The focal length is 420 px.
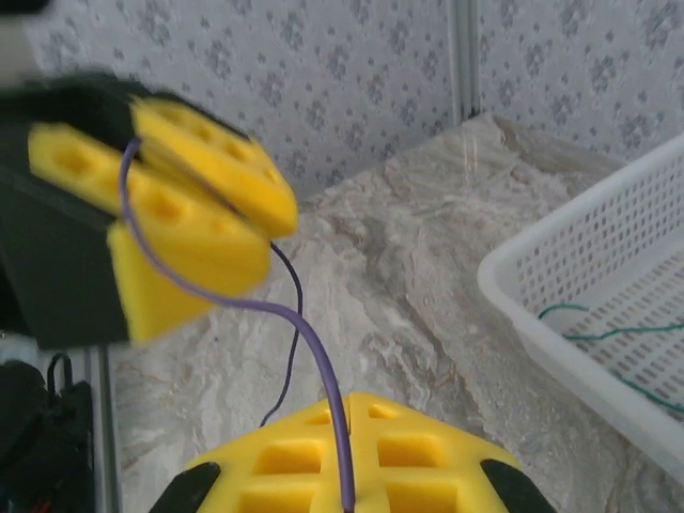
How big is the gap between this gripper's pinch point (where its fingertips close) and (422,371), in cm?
32.3

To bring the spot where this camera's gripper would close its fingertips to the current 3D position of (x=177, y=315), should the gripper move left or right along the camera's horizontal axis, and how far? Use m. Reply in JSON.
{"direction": "left", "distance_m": 0.044}

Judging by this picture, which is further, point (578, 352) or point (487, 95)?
point (487, 95)

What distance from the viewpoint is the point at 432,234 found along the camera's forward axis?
0.54 meters

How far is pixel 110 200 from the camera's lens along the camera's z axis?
0.10 metres

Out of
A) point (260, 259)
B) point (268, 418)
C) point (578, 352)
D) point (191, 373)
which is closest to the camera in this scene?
point (260, 259)

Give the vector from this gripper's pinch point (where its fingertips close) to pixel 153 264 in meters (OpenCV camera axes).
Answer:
(-0.045, -0.034, 0.003)

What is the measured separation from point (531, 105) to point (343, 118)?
311 mm

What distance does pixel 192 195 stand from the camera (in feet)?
0.44

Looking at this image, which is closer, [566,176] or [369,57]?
[566,176]

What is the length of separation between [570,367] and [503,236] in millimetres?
271

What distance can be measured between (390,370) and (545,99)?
513 millimetres

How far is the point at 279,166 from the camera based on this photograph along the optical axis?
69.7cm

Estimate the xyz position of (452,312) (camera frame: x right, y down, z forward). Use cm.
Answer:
(11.6, 5.9, 44.3)

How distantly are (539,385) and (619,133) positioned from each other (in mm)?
409

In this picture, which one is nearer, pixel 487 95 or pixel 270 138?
pixel 270 138

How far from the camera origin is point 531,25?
2.008 ft

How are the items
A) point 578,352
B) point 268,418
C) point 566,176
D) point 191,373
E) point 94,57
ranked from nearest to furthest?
point 578,352
point 268,418
point 191,373
point 94,57
point 566,176

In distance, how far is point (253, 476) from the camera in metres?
0.06

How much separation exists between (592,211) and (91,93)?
0.38 metres

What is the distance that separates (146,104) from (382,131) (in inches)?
26.04

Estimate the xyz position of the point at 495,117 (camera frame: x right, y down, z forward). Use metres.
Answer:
(0.268, -0.247, 0.733)

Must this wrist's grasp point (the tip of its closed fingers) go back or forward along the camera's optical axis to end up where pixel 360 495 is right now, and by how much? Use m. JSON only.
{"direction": "back", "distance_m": 0.037}

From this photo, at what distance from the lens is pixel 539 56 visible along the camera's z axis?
62.6cm

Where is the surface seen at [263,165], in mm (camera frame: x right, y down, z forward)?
(-27, -31, 143)

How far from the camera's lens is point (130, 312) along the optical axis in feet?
0.34

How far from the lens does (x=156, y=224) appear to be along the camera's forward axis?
0.10 m
